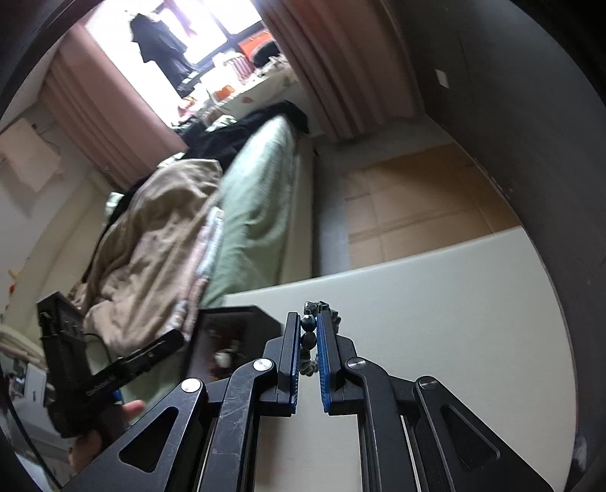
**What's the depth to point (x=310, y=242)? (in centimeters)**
85.0cm

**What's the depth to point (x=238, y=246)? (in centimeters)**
47.6cm

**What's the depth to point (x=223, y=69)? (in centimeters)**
155.6cm

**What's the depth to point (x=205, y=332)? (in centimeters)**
28.8cm

